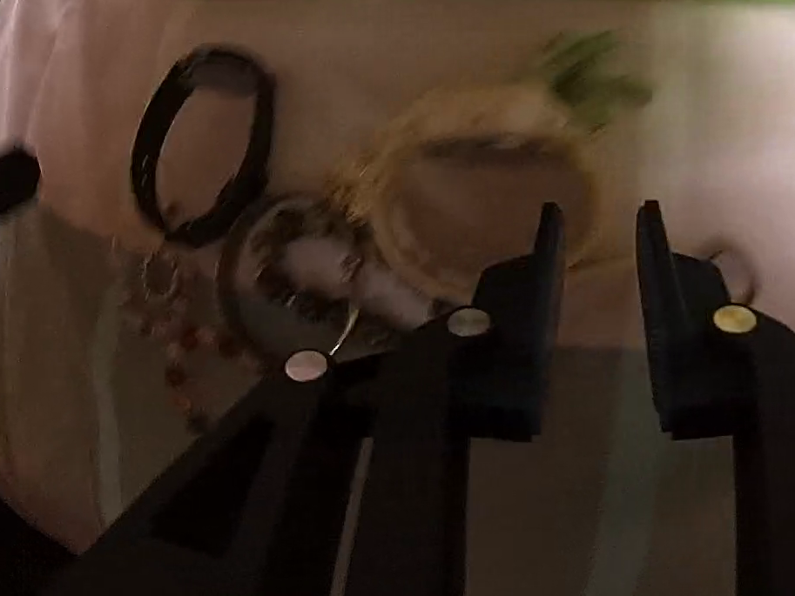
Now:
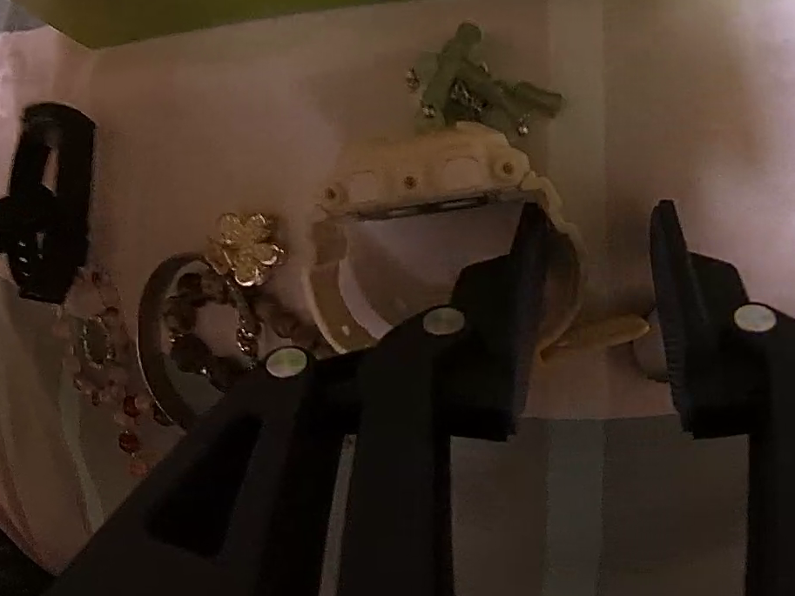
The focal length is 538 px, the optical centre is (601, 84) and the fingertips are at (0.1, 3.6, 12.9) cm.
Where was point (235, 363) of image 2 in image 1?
[325, 296]
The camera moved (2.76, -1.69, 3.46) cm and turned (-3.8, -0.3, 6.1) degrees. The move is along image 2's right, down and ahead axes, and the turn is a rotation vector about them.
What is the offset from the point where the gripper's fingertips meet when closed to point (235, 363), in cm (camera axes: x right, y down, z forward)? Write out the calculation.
In image 1: (325, 296)
Lens distortion: too large to triangulate
Depth ≈ 11.6 cm
Right of the camera ≈ -10.9 cm
Down from the camera ≈ 8.3 cm
Offset = (right, down, depth) - fingertips = (-10.9, 8.3, 11.6) - (0.1, 3.6, 12.9) = (-11.0, 4.7, -1.3) cm
Between the fingers? no
